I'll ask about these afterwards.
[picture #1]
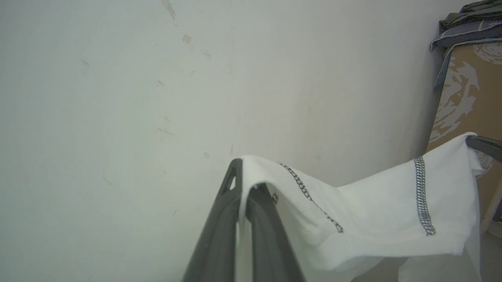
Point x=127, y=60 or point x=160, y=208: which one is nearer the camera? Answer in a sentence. That would be point x=127, y=60.
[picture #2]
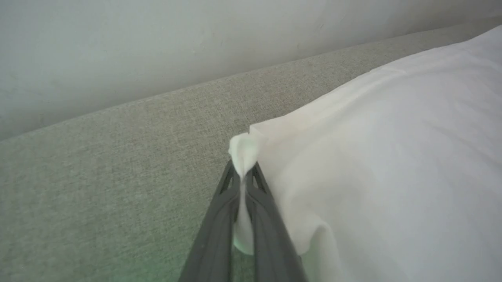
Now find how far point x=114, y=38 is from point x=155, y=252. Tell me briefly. Around 0.189 meters, point to point.
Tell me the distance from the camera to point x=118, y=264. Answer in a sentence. I'd say 0.090 meters.
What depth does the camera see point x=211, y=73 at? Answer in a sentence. It's 0.258 meters away.
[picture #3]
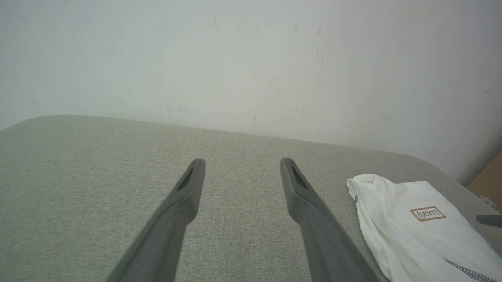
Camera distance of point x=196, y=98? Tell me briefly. About 0.570 meters from the camera.
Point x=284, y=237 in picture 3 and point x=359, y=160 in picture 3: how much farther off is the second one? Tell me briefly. Approximately 0.195 meters.
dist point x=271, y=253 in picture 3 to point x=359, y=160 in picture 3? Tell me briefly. Straight line: 0.314 meters.
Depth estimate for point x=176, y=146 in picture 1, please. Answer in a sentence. I'd say 0.401 meters.
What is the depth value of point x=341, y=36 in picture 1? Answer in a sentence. Point x=341, y=36 in picture 1 sits about 0.510 meters away.
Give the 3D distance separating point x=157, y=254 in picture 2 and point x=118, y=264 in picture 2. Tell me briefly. Close to 0.018 meters.
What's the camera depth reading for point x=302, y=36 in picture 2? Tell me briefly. Close to 0.244 meters.
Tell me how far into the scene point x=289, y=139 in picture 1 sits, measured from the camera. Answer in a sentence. The depth is 0.510 meters.
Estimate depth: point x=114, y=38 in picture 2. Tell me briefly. Estimated at 0.176 meters.
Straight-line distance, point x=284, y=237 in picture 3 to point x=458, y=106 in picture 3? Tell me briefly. About 0.874 meters apart.
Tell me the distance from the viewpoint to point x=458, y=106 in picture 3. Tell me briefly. Depth: 0.665 meters.
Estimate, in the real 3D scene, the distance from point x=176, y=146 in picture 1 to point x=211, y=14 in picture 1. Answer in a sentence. I get 0.275 meters.
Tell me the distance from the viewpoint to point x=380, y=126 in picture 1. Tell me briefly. About 0.654 meters.
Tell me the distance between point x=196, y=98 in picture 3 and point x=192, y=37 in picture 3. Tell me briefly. Looks like 0.165 meters.
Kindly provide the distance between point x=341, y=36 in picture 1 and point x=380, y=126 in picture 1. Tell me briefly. About 0.341 meters apart.
